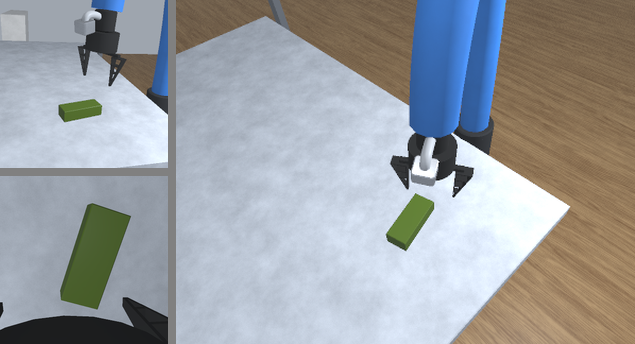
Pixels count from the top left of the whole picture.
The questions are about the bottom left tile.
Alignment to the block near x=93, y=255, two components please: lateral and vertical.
Right: 3.2cm; up: 1.2cm.
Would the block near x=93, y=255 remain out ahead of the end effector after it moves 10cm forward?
No.
